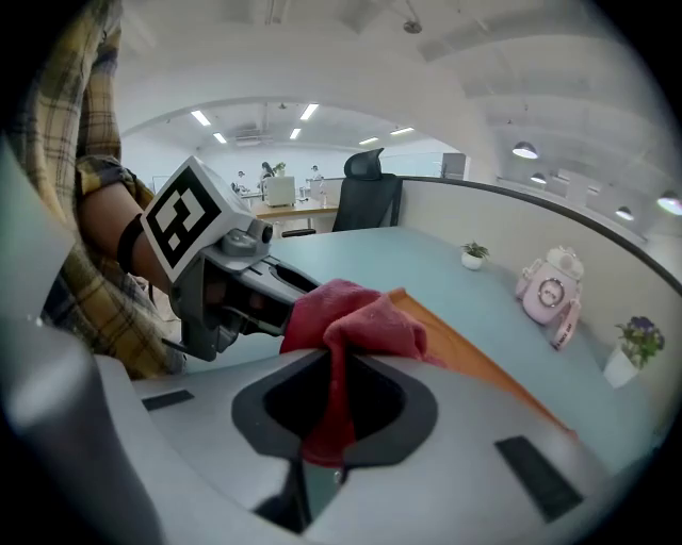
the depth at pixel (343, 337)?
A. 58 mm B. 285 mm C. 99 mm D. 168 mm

C.

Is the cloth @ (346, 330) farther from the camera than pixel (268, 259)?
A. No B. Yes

A.

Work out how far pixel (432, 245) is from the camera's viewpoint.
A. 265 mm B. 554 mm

B.

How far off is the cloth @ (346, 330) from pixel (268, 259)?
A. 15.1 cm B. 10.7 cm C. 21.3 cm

B.

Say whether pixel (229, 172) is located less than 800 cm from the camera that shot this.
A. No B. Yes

B.

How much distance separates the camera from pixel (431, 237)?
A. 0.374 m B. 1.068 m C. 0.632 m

C.

